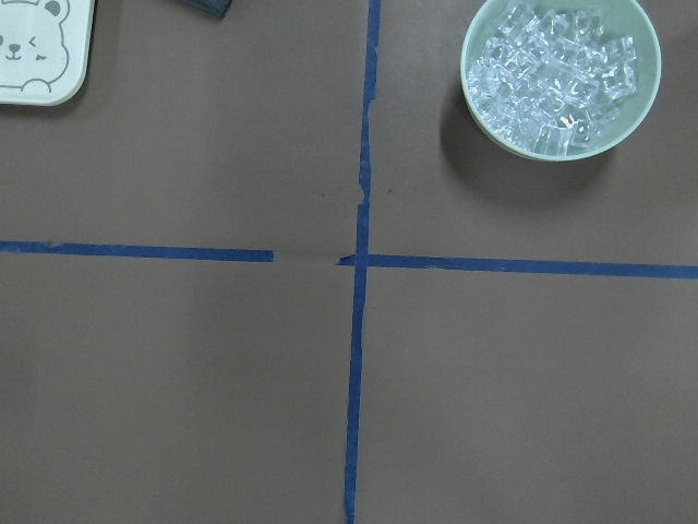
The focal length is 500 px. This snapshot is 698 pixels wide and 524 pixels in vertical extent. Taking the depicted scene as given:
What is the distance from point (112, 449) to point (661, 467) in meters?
0.436

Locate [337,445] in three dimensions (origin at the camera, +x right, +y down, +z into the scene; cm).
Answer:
(-1.0, 14.8, 40.3)

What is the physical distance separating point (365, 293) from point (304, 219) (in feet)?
0.256

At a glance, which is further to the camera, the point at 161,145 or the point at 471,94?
the point at 161,145

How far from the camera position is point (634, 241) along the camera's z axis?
15.48 inches

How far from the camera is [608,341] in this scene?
1.283ft

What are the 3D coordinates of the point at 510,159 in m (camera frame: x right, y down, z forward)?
(0.128, -0.080, 0.404)

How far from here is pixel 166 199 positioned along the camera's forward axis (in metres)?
0.424

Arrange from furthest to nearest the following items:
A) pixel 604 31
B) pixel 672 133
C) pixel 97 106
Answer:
pixel 97 106 → pixel 672 133 → pixel 604 31

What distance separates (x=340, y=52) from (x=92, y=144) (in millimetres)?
226

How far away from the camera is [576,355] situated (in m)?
0.392

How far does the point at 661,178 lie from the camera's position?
1.293ft

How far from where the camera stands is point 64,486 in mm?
419

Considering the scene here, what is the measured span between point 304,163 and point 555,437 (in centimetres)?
29.4

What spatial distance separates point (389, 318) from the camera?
405 millimetres

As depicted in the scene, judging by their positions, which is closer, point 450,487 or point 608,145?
point 608,145

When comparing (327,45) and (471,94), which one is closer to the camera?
(471,94)

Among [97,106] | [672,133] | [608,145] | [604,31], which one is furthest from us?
[97,106]

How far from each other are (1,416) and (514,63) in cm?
50.5

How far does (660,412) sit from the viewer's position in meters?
0.386

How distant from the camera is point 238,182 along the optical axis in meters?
0.420

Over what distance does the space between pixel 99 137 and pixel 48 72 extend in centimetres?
7.3

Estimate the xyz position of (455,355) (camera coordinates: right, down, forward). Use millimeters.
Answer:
(83, 75, 399)
